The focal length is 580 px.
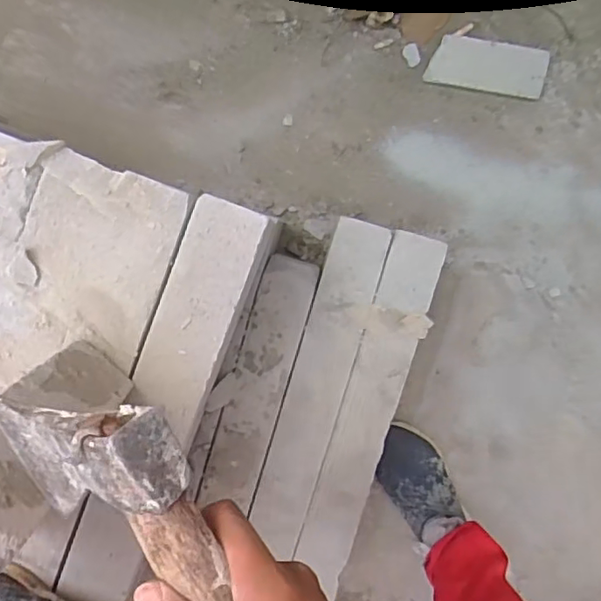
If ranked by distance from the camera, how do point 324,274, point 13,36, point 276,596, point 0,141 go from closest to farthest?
point 276,596, point 0,141, point 324,274, point 13,36

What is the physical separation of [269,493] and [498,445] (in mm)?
424

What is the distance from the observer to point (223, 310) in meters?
0.594

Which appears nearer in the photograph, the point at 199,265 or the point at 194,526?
the point at 194,526

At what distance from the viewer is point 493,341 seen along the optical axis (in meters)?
0.971

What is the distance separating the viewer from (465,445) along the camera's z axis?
0.993m

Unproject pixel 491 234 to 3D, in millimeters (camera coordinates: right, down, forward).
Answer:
(312, -108, 957)

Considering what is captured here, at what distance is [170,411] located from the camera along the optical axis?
0.600 meters

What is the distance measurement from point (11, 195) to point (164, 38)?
1.581 feet

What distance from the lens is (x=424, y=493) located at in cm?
93.6

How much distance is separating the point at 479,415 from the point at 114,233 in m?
0.685

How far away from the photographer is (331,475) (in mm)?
812

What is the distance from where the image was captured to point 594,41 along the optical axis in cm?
92.8

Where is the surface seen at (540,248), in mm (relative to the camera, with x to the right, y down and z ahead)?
(394, -85, 960)

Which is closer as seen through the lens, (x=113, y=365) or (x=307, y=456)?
(x=113, y=365)

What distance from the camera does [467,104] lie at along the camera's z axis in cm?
93.9

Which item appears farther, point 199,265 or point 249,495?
point 249,495

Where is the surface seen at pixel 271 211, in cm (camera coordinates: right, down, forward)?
(-4.8, -14.6, 96.4)

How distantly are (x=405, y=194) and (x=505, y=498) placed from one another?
0.546m

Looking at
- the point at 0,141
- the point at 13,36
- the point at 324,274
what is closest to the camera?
the point at 0,141

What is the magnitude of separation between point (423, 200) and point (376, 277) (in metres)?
0.240

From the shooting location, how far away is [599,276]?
96.8 cm

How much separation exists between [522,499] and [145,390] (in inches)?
28.46
